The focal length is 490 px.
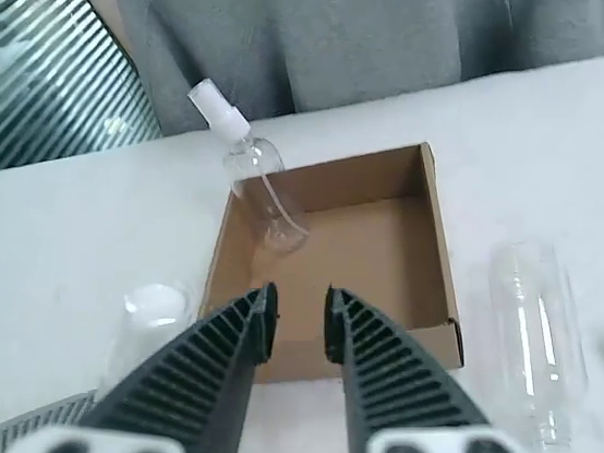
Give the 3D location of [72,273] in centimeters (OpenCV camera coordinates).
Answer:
(-21.6, 4.4, 46.7)

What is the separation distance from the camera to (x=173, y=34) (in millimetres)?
568

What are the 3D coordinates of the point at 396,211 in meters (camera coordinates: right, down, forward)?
(0.077, -0.012, 0.399)

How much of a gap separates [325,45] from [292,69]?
4.9cm

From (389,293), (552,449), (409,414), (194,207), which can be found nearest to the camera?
(409,414)

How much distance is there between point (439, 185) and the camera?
40.9 centimetres

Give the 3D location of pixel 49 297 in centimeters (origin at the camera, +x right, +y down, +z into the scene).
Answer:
(-23.0, 6.4, 45.3)

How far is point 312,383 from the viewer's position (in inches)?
11.91

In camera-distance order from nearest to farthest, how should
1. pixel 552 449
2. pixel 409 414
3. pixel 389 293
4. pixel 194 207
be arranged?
pixel 409 414
pixel 552 449
pixel 389 293
pixel 194 207

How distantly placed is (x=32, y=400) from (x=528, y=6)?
1.883 feet

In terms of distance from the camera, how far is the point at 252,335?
11.9cm

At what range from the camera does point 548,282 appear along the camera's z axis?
0.982 feet

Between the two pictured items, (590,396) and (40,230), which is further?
(40,230)

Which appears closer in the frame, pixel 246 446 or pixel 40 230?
pixel 246 446

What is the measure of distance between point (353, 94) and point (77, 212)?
33.2 cm

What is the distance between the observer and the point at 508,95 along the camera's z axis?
46.8 centimetres

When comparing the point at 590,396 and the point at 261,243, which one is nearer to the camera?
the point at 590,396

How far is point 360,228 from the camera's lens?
39.8 cm

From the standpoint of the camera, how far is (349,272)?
14.52 inches

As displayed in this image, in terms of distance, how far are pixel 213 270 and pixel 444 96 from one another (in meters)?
0.299

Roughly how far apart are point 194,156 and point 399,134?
222mm

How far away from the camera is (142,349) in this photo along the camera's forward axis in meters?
0.371

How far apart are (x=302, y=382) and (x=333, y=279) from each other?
0.087 meters
